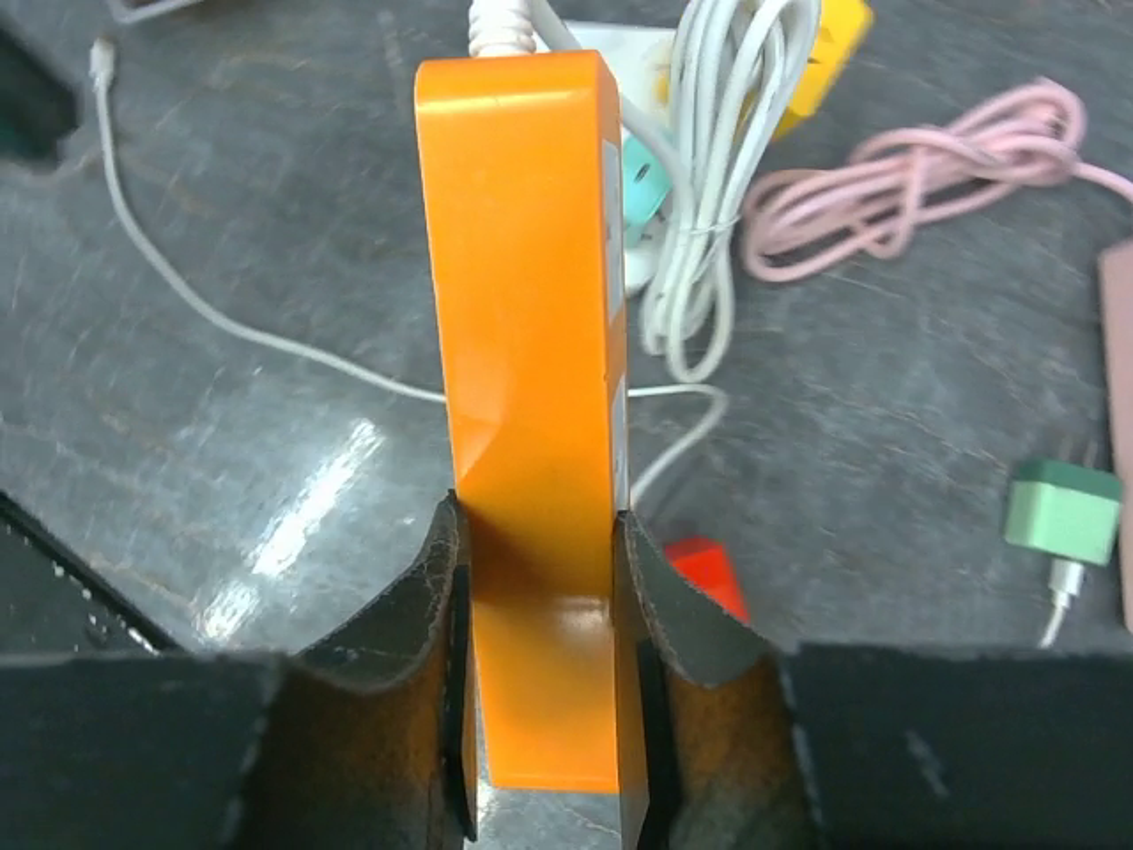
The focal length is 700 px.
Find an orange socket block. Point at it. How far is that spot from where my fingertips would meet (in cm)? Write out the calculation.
Where the fingertips would meet: pixel (554, 523), depth ≈ 14.9 cm
Orange socket block: pixel (517, 131), depth ≈ 11.5 cm
Ahead = object depth - fingertip depth = 11.5 - 14.9 = -3.4 cm
Right of the fingertips ≈ -0.6 cm
Down from the fingertips ≈ -7.0 cm
Distance = √(ahead² + right² + down²) = √((-3.4)² + (-0.6)² + (-7.0)²) = 7.8 cm
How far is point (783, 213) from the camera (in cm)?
34.8
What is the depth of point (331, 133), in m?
0.38
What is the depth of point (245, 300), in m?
0.37
